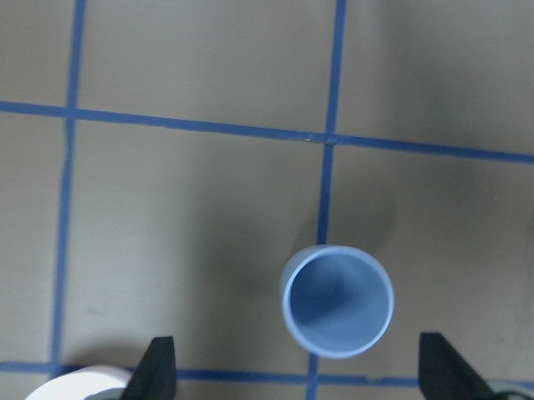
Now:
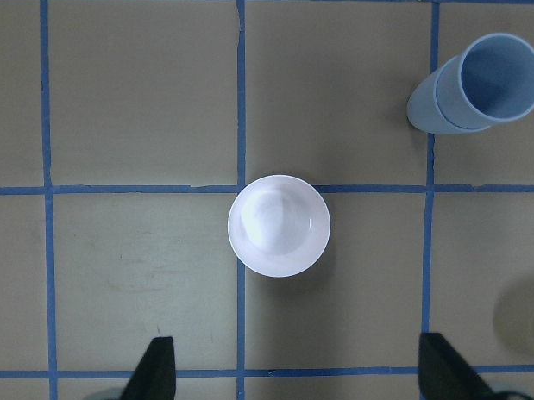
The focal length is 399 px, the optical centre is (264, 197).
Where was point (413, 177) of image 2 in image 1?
[292, 364]
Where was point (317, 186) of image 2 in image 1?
hidden
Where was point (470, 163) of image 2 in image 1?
hidden
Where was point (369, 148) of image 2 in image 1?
[236, 325]
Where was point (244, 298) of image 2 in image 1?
out of view
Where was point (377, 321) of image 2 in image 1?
out of view
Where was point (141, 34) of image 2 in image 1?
out of view
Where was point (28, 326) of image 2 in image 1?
out of view
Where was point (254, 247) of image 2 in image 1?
out of view
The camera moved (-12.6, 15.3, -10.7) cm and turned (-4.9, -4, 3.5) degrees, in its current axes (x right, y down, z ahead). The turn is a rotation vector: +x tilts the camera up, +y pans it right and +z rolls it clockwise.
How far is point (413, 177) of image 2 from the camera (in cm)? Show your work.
Match in image 1: (292, 364)
Lens distortion: small
Without the rotation = (292, 364) rotated by (4.9, 4, -3.5) degrees = (328, 324)
Parallax in y = 324 - 177 = 147 px
Pixels from centre = 324 - 197 = 127 px
Depth = (focal length * move down - pixels from centre * move ahead) / parallax = (399 * 15.3 - 127 * (-10.7)) / 147 = (6104.7 - (-1358.9)) / 147 = 7463.6 / 147 = 50.8 cm
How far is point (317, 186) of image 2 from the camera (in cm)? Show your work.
Match in image 1: hidden, so can't triangulate
Depth: about 50.5 cm
